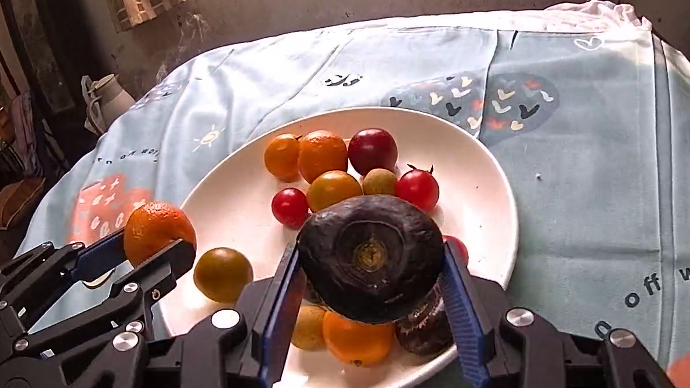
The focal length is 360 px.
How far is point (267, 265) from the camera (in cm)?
24.5
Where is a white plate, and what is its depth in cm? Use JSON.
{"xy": [229, 207], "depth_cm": 29.0}
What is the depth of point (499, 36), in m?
0.441
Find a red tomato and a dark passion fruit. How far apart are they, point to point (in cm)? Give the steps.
Red tomato: pixel (291, 207), depth ≈ 25.8 cm
Dark passion fruit: pixel (371, 254), depth ≈ 10.9 cm
Gap across the image ≈ 6.1 cm
Depth gap = 25.8 - 10.9 = 14.9 cm
Distance = √(gap across the image² + depth gap²) = √(6.1² + 14.9²) = 16.1 cm
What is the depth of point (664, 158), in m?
0.212
